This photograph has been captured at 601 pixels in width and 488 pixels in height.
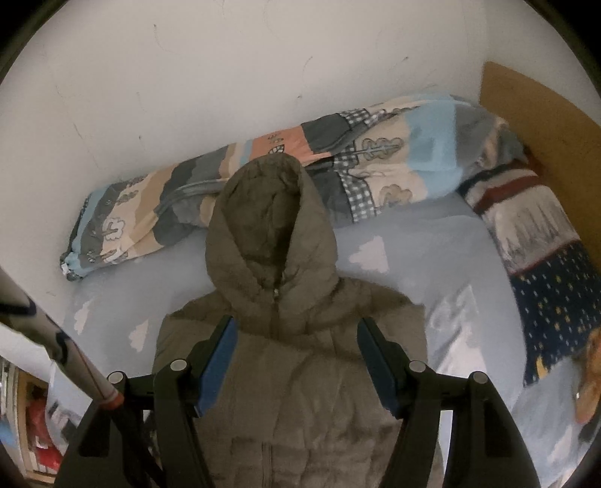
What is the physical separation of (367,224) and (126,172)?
3.819ft

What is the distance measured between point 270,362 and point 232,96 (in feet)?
2.920

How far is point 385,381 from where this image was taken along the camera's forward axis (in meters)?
0.064

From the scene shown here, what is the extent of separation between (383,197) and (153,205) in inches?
25.44

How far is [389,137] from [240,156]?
0.426 m

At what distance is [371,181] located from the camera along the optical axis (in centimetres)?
48.5

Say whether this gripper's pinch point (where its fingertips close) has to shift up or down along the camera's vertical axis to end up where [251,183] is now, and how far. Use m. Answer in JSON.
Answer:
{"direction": "up", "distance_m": 0.186}

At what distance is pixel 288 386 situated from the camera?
287 mm

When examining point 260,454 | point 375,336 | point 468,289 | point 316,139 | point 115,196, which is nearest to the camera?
point 375,336

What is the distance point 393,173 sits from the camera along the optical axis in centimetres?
46.9

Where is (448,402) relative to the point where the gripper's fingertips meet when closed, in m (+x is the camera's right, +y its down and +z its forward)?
(0.047, 0.009, -0.079)

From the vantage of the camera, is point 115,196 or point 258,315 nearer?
point 258,315

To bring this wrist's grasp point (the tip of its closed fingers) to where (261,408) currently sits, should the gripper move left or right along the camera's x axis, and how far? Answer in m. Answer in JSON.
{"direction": "left", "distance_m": 0.047}

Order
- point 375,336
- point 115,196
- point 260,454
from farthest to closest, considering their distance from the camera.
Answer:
point 115,196, point 260,454, point 375,336

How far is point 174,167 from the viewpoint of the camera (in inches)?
29.98

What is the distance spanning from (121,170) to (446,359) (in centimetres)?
143.6

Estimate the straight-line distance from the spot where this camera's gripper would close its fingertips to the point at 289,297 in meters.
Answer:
0.288

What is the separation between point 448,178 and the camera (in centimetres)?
43.7

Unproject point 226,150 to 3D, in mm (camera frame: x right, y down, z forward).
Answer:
(-240, -372, 708)

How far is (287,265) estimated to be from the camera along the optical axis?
419mm

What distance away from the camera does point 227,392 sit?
0.288 metres

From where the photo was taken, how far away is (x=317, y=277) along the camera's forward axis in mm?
410

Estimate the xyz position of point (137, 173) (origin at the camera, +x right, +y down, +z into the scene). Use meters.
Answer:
(-0.801, -0.430, 0.908)

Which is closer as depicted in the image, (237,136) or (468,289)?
(468,289)

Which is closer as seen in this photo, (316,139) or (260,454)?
(260,454)

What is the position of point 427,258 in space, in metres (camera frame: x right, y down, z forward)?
(0.286, 0.001, 0.445)

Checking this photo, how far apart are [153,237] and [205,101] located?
569mm
